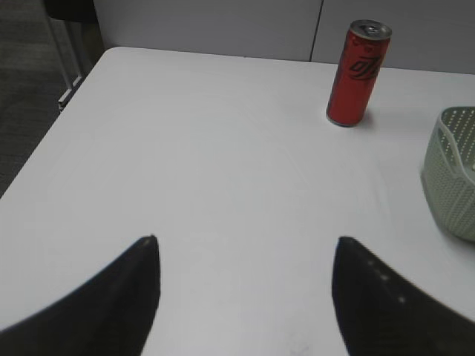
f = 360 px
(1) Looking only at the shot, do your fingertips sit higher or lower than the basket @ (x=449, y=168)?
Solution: lower
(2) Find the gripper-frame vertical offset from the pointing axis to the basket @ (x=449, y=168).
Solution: down 6.7 centimeters
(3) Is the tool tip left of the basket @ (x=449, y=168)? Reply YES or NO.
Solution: YES
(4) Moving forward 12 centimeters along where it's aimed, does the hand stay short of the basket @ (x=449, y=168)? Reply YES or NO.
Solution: YES
